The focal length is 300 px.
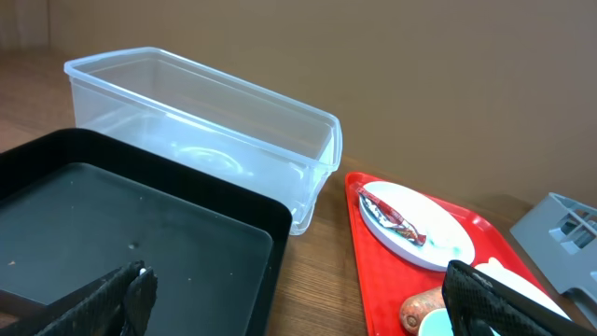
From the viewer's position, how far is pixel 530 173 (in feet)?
1.993

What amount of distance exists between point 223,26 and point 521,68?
1.743ft

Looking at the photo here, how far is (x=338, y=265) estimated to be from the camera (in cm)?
35.6

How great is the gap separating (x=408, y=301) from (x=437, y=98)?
39.6 centimetres

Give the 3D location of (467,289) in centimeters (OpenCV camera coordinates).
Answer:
(4.6, 3.3, 8.1)

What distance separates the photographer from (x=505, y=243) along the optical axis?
0.512 metres

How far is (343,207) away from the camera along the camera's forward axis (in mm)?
464

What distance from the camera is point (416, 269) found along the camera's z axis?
39.5cm

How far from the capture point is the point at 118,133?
35.7 cm

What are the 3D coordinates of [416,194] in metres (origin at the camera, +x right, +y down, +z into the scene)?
(0.209, 0.045, 0.538)

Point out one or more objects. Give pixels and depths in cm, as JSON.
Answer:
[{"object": "red tray", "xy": [367, 261], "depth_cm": 37.7}, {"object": "black tray", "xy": [140, 232], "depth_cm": 29.6}]

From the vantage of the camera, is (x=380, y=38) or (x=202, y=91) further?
(x=380, y=38)

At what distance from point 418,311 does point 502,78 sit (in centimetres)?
45.5

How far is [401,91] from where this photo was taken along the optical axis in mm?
562

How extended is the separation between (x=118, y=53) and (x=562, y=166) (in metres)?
0.798

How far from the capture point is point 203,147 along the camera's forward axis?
331 mm

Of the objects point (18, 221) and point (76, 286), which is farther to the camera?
point (18, 221)

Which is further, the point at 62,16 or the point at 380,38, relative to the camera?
the point at 62,16
